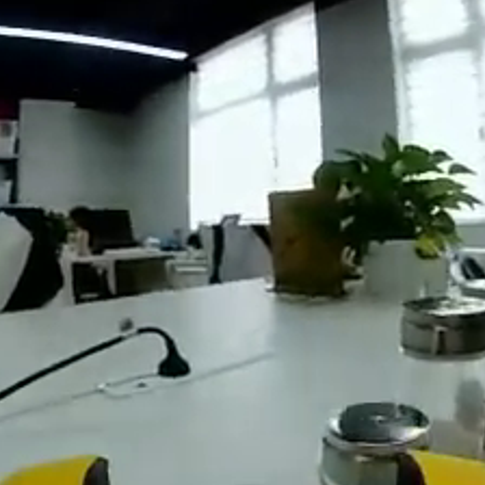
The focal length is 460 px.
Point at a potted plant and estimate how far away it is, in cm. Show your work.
Position in the image: (399, 198)
Edge pixels: (381, 152), (443, 279)
Size in the image = sqrt((443 - 381)^2 + (279 - 152)^2) = 141 px
Actual size: about 31.7 cm
Distance from the camera = focal length * actual size / size in the image = 460 * 31.7 / 141 = 103.4 cm
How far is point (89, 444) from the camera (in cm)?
32.4
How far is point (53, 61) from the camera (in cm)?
409.4
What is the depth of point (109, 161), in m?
4.893
